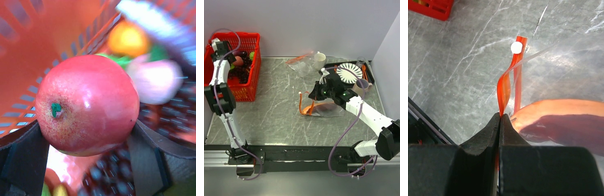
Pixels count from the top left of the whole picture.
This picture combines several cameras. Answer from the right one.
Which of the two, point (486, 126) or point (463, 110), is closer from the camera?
point (486, 126)

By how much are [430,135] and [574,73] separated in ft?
1.450

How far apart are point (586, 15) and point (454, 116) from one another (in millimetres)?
383

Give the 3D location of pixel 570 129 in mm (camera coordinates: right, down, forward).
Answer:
(111, 55, 276)

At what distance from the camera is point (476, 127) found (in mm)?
400

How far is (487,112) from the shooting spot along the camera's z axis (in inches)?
15.06

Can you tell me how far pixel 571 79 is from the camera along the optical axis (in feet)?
0.930

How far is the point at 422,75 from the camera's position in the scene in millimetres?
519

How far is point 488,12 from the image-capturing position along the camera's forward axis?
0.376 metres

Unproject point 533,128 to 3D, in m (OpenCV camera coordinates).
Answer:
(0.051, 0.054, 0.290)

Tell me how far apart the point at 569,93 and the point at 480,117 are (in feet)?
0.704

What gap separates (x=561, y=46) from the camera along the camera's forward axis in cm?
29.2

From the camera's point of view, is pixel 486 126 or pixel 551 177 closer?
pixel 551 177

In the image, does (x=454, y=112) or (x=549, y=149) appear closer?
(x=549, y=149)

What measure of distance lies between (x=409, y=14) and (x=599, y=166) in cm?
69.8

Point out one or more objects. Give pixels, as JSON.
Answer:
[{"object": "white slider", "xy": [516, 47]}, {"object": "clear zip-top bag", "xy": [585, 69]}]

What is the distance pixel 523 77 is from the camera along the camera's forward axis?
0.332m

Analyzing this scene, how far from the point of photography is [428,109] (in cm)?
50.4
